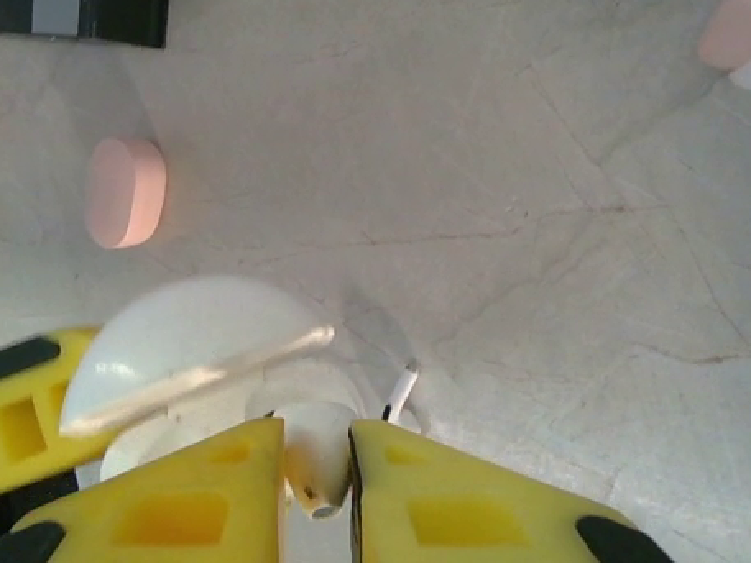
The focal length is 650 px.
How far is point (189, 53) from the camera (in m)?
0.326
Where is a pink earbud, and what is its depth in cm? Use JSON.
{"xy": [735, 28], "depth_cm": 18.1}
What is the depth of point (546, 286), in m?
0.228
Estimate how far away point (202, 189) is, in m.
0.327
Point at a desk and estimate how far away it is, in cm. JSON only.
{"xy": [529, 225], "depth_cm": 23.0}
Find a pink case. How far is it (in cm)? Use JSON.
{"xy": [127, 192], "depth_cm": 32.5}
